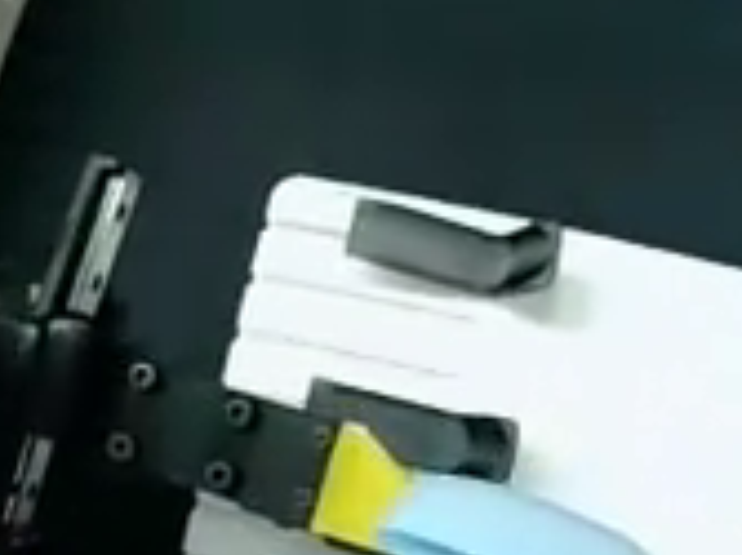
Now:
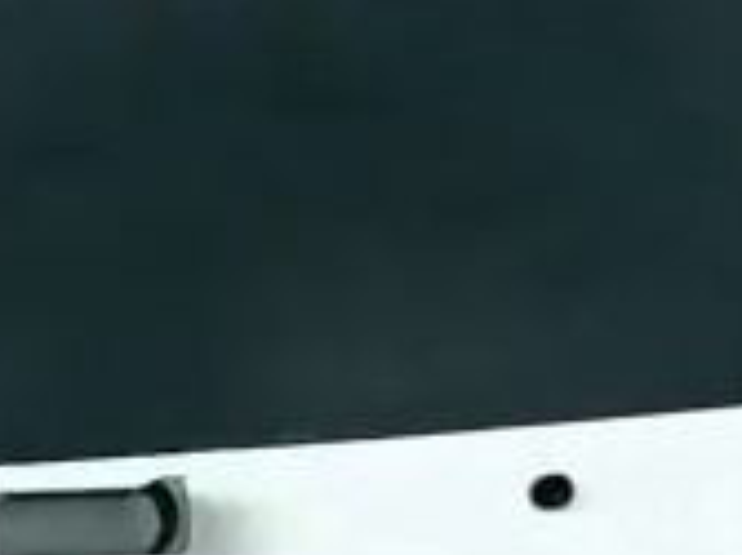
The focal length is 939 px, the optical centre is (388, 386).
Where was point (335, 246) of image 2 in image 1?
[702, 98]
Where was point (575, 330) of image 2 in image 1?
out of view
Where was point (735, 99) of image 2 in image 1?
out of view
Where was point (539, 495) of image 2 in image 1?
out of view
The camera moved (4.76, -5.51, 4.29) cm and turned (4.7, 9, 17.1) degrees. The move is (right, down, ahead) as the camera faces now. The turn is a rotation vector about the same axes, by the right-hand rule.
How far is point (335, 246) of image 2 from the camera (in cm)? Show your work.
In image 1: (702, 98)
Lens distortion: too large to triangulate
Depth ≈ 29.1 cm
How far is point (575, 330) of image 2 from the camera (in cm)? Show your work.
In image 1: out of view, so can't triangulate
Depth ≈ 28.4 cm
